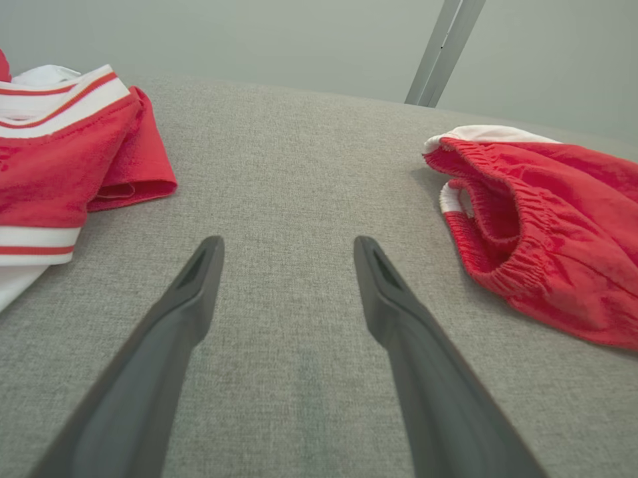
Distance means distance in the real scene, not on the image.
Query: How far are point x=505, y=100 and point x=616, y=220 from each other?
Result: Straight line: 0.688 meters.
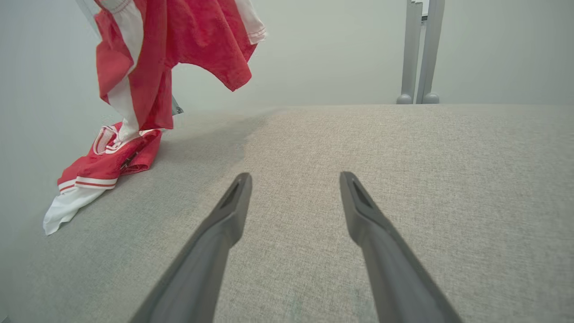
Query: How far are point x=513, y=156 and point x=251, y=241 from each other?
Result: Straight line: 0.288 meters.
